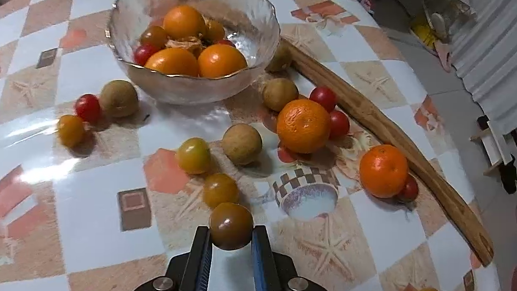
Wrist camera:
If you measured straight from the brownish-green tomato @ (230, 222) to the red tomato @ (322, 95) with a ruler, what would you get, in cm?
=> 12.7 cm
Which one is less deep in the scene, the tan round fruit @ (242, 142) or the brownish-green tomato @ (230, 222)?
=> the brownish-green tomato
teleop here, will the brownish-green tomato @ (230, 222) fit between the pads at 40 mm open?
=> yes
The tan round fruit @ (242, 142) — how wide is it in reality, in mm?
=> 24 mm
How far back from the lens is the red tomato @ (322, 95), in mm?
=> 187 mm
